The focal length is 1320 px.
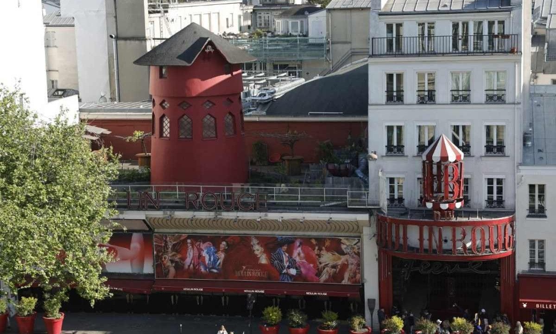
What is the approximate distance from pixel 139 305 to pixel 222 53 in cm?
1352

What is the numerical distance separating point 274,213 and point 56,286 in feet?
37.5

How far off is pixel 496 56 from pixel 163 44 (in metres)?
17.4

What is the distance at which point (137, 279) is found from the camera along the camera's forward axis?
219ft

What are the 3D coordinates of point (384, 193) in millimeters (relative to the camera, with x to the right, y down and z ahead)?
(5024, 1253, 62281)

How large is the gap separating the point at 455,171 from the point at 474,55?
226 inches

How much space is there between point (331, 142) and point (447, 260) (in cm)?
1341

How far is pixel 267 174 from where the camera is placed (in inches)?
2785

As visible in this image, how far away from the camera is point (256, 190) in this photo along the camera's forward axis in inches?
2564

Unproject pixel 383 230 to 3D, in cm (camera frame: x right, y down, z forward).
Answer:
(497, 299, 6219)

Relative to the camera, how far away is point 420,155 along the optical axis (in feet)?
207

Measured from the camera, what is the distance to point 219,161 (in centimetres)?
6788

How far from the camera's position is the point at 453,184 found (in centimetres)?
6041

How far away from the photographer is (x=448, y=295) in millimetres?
66125

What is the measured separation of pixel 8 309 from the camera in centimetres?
6612

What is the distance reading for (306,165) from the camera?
72.8 m

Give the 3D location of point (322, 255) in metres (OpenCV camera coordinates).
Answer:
(2.19, 4.34, 64.81)

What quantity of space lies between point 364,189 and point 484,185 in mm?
5798
